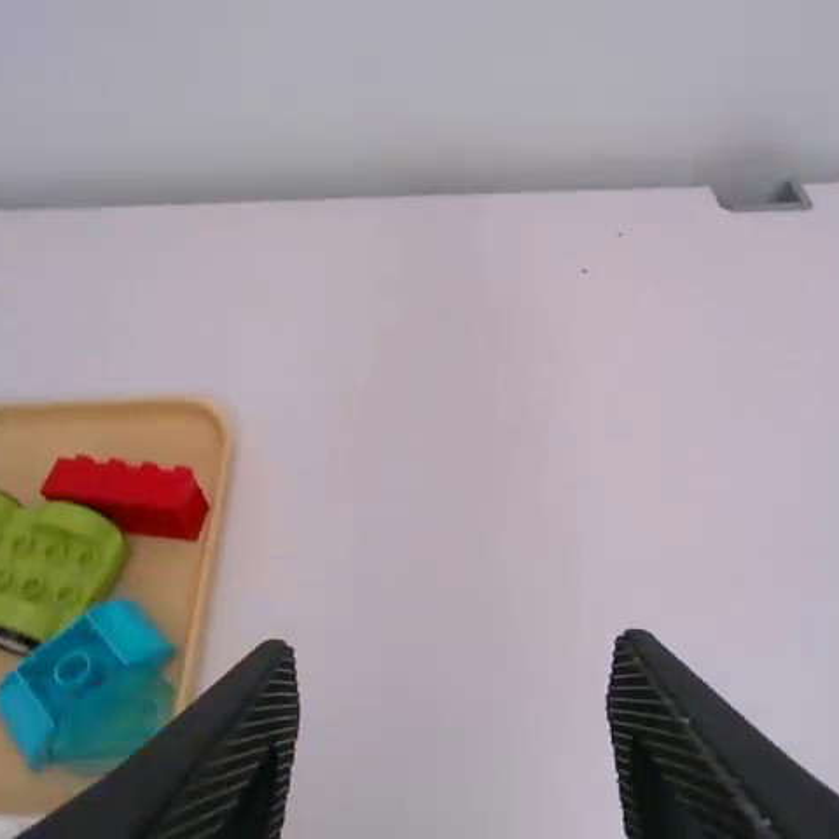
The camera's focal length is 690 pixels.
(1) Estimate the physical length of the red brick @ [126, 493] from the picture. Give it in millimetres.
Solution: 70 millimetres.
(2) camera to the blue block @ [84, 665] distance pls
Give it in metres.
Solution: 0.260 metres.
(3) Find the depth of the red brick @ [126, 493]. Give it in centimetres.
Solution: 29.5 centimetres.
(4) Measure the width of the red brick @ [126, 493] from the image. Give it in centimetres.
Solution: 3.0 centimetres.
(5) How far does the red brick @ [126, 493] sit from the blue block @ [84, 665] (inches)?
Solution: 2.8 inches.
